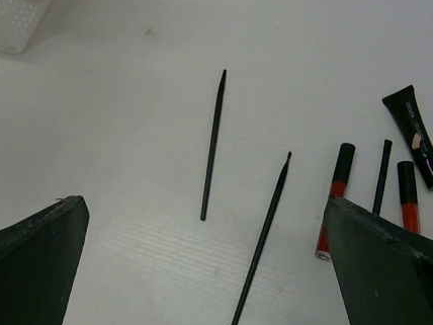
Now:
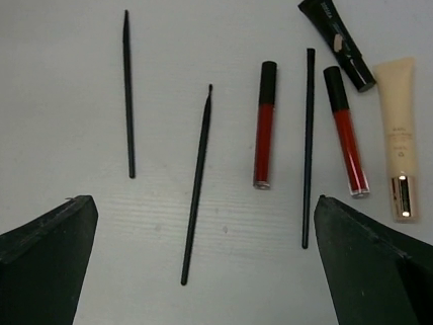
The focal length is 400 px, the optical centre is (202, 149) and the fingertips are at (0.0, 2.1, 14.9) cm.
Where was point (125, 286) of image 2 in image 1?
[176, 319]
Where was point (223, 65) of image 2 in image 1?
[304, 137]
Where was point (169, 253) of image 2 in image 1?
[223, 298]
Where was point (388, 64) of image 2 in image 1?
out of view
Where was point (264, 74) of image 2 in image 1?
[342, 154]
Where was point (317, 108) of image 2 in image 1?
[386, 196]
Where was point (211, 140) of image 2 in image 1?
[282, 202]
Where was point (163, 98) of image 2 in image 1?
[244, 155]
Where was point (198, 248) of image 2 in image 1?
[252, 300]
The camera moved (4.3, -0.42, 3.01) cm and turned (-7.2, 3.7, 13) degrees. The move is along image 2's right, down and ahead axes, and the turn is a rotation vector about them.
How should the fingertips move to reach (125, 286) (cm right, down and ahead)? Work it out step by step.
Match in image 1: (176, 319)
Lens distortion: small
Corrected for the turn = (176, 319) rotated by (7.2, -3.7, -13) degrees = (184, 267)
Shift in x = 184 - 125 = 59 px
Pixels from centre = 184 - 202 = -18 px
Depth = (focal length * move right - pixels from centre * move ahead) / shift = (400 * 4.3 - (-18) * 3.01) / 59 = (1720 - (-54.18)) / 59 = 1774.18 / 59 = 30.1 cm
Right of the camera = (x - centre x) * depth / focal length = (125 - 202) * 30.1 / 400 = -5.8 cm
Down from the camera = (y - centre y) * depth / focal length = (286 - 149) * 30.1 / 400 = 10.3 cm
Offset = (right, down, depth) - fingertips = (-5.8, 10.3, 30.1) - (0.0, 2.1, 14.9) = (-5.8, 8.2, 15.2) cm
If I closed now, would that point be between the fingertips? no
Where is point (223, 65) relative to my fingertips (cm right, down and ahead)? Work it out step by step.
Match in image 1: (304, 137)
Lens distortion: small
Corrected for the turn = (304, 137) rotated by (7.2, -3.7, -13) degrees = (267, 67)
Shift in x = 267 - 223 = 44 px
Pixels from centre = 267 - 202 = 65 px
Depth = (focal length * move right - pixels from centre * move ahead) / shift = (400 * 4.3 - 65 * 3.01) / 44 = (1720 - 195.65) / 44 = 1524.35 / 44 = 34.6 cm
Right of the camera = (x - centre x) * depth / focal length = (223 - 202) * 34.6 / 400 = 1.8 cm
Down from the camera = (y - centre y) * depth / focal length = (65 - 149) * 34.6 / 400 = -7.3 cm
Offset = (right, down, depth) - fingertips = (1.8, -7.3, 34.6) - (0.0, 2.1, 14.9) = (1.8, -9.4, 19.7) cm
If I closed now, would that point be between the fingertips? no
